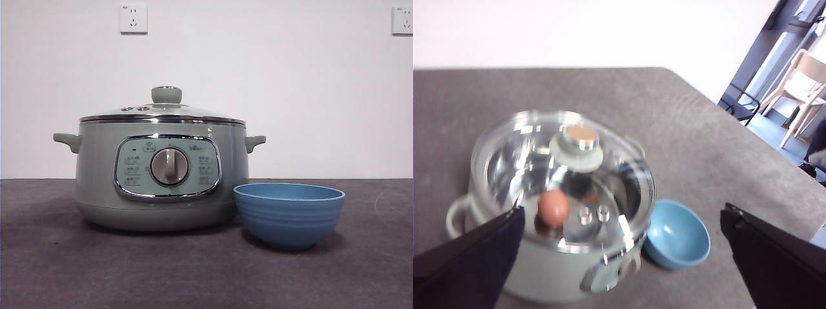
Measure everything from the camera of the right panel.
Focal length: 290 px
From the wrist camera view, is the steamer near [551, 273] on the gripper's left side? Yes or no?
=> yes
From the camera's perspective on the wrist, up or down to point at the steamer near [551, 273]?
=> down
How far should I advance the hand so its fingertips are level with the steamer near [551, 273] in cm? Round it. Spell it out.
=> fourteen centimetres
